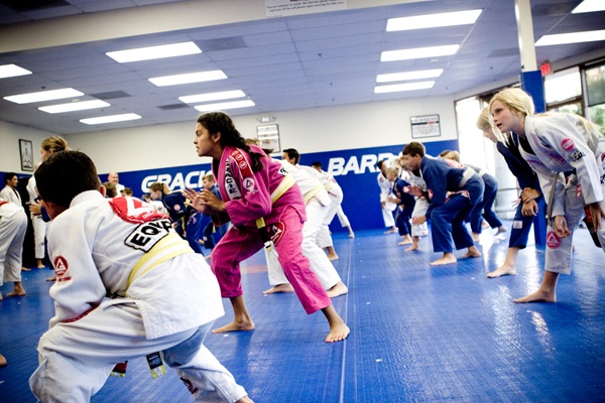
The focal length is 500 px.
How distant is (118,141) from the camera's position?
15.3 metres

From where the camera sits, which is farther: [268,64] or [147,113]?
[147,113]

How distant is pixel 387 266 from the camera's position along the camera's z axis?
6074 millimetres

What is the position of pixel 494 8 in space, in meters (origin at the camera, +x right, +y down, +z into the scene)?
(3.05, -3.06, 7.87)

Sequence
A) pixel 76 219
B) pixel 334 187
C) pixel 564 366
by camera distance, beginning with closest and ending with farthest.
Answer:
pixel 76 219, pixel 564 366, pixel 334 187

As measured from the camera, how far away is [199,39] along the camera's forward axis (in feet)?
26.0

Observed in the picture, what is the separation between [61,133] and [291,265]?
14.4 meters

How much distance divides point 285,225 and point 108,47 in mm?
6106

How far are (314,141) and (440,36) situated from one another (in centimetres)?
649

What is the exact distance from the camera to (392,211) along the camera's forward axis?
45.6 feet

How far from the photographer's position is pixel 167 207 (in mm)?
7852

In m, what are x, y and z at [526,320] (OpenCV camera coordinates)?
(1.40, 0.74, 3.09)

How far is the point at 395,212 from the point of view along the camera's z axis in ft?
46.0

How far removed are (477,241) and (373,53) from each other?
436 cm

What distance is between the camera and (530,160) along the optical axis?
3.07 metres

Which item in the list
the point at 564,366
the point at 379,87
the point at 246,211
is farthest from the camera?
the point at 379,87

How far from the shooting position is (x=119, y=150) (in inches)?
602

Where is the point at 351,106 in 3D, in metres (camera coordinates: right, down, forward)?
(1.49, -2.90, 15.09)

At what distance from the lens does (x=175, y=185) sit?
49.0ft

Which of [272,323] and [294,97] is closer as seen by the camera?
[272,323]

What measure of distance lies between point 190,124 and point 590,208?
44.9 feet

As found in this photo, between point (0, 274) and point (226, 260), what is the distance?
2.95 meters

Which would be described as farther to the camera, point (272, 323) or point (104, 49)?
point (104, 49)
